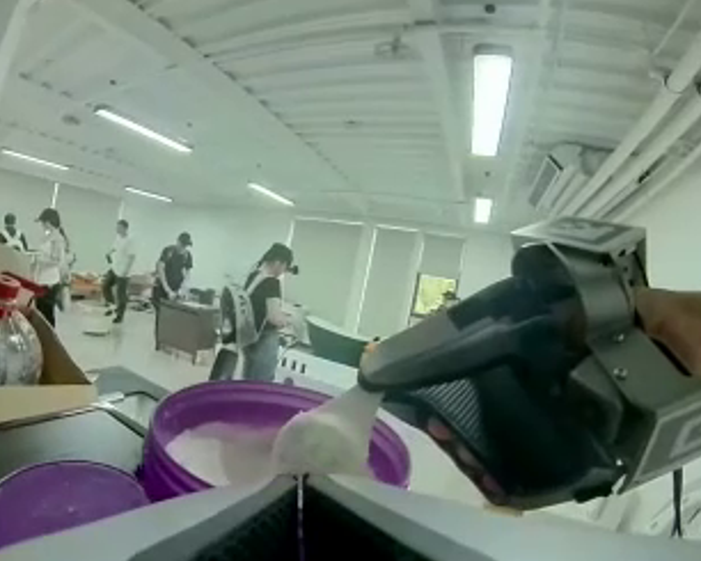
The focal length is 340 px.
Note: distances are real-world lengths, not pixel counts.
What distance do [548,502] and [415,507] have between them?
0.12 metres

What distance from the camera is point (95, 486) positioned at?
25.3 centimetres

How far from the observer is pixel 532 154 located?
3071mm

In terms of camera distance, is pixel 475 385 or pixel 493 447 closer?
pixel 493 447

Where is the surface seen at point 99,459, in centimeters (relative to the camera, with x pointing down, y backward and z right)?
(20.9, -31.0, -29.0)

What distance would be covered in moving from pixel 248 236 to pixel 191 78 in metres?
2.77

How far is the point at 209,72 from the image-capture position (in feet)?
7.68

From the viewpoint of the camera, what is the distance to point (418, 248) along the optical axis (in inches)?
198.39

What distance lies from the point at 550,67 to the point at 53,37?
11.229 ft

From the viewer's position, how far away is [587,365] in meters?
0.14

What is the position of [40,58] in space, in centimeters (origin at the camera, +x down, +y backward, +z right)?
(-194.3, -194.0, -247.3)

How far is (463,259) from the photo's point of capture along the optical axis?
15.911 ft

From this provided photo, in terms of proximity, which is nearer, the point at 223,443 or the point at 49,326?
the point at 223,443

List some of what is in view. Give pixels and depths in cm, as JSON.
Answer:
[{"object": "scoop", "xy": [337, 436], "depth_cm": 15.9}]

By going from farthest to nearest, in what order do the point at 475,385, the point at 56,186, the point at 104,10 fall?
the point at 56,186 > the point at 104,10 > the point at 475,385

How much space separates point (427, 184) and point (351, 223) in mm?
1281

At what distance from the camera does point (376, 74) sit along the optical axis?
2350 mm

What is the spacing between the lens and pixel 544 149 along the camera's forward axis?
2.94 metres
